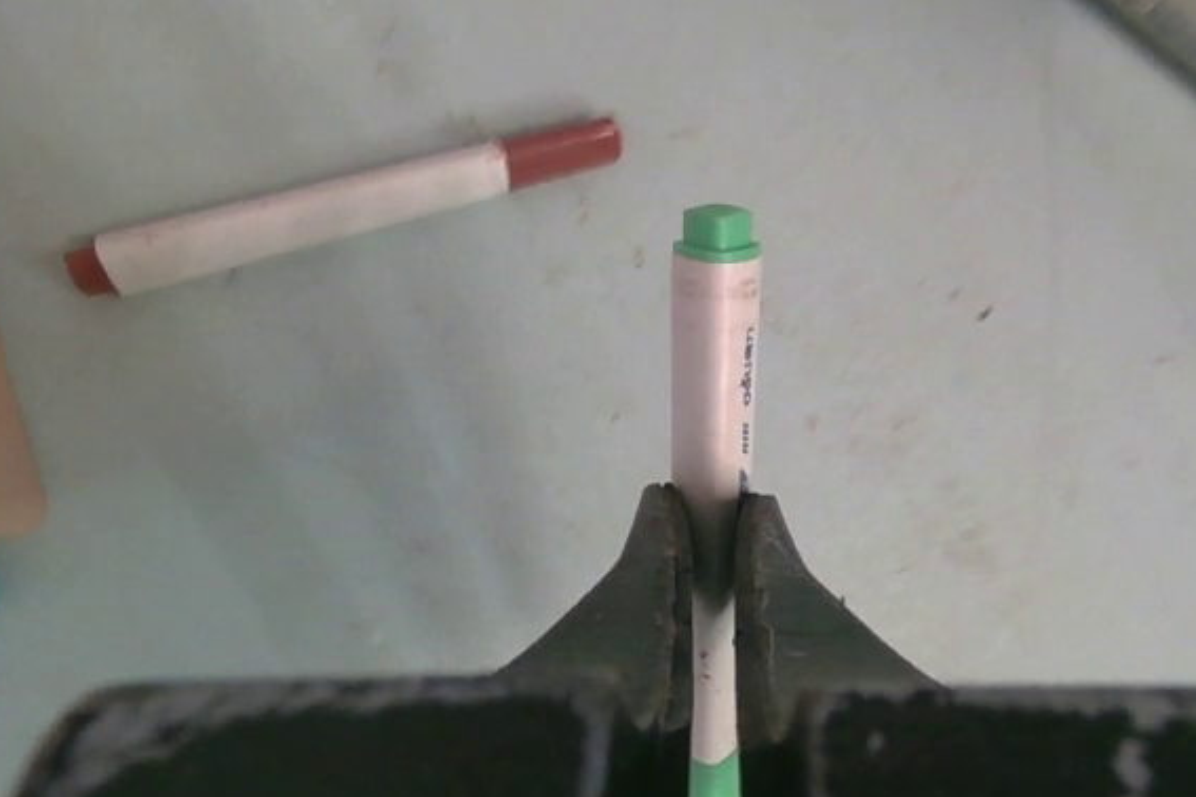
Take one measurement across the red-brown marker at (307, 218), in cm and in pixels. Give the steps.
Real span ~ 12.2 cm
Edge pixels: (70, 275), (620, 145)
Apparent span = sqrt((620 - 70)**2 + (275 - 145)**2) = 565 px
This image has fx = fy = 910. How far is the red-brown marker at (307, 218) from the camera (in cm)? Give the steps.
Depth = focal length * real span / apparent span = 910 * 12.2 / 565 = 19.6 cm
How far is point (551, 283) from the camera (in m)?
0.224
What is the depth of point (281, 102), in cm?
21.0
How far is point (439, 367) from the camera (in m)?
0.213
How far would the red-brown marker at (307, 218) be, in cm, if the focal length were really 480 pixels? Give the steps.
Depth = focal length * real span / apparent span = 480 * 12.2 / 565 = 10.4 cm
